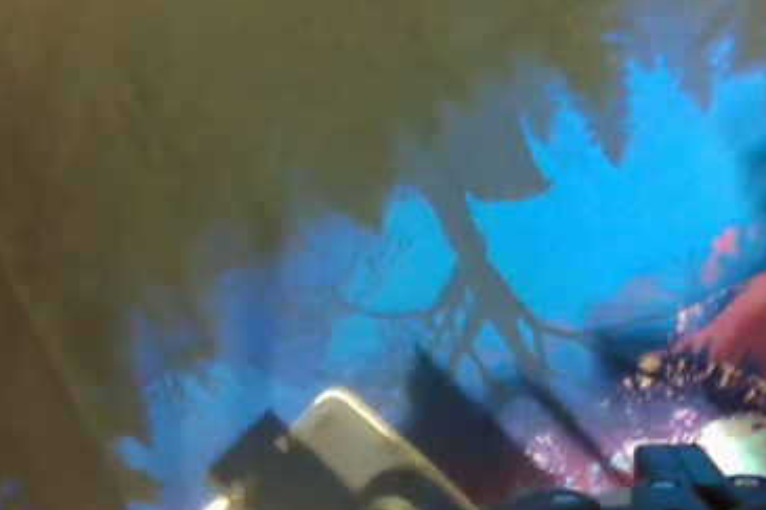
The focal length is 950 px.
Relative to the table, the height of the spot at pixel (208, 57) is zero inches.
